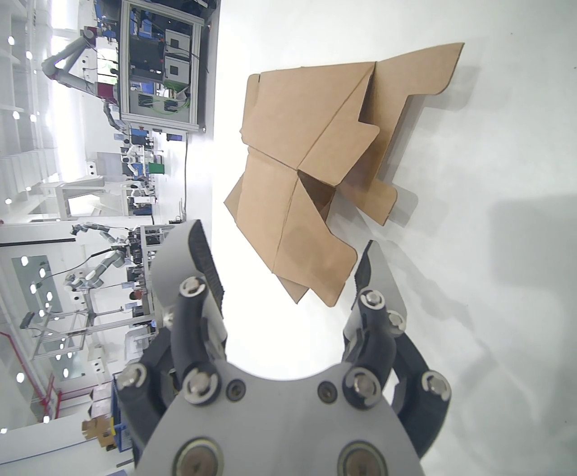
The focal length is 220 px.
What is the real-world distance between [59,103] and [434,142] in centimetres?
692.6

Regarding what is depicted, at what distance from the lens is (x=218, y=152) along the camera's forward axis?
0.384 metres

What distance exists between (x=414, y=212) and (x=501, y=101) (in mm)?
58

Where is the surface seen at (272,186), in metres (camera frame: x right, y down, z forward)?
(-0.007, -0.040, 0.158)

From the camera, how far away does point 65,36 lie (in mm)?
3362

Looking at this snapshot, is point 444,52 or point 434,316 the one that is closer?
point 444,52

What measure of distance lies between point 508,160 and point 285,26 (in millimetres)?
228

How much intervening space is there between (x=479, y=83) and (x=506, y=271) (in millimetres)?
81

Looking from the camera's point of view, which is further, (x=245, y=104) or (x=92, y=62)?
(x=92, y=62)

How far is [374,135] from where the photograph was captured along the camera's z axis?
0.102 meters

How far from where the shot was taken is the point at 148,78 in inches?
98.86

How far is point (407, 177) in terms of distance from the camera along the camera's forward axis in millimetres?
117

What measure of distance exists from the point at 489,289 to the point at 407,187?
0.204 feet

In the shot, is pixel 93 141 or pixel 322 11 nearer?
pixel 322 11

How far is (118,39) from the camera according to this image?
1978 millimetres

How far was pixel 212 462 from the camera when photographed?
4.5 centimetres

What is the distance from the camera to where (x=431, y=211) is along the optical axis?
108mm

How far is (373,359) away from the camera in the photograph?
2.72 inches

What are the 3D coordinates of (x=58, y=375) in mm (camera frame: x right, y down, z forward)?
(-4794, 2892, 4169)

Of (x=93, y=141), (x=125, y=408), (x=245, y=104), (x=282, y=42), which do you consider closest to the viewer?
(x=125, y=408)

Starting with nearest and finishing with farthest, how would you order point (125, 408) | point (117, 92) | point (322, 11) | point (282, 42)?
point (125, 408)
point (322, 11)
point (282, 42)
point (117, 92)

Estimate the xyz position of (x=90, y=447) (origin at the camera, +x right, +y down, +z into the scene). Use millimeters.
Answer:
(-3322, 3585, 3256)

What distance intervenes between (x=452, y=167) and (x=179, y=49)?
320.6 centimetres
